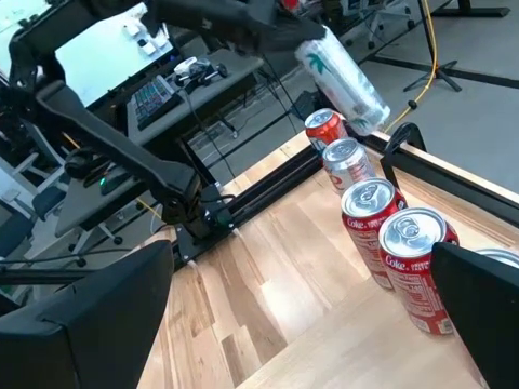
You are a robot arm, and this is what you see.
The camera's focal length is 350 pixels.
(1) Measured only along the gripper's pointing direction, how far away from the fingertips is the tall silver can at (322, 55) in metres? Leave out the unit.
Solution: 0.400
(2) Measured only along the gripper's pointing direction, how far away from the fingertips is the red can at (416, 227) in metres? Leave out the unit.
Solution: 0.170
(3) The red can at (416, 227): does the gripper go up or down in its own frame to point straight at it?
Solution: down
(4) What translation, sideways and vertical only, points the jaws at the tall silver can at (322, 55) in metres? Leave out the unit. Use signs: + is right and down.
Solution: (+0.047, -0.066)
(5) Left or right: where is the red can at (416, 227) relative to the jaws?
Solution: right
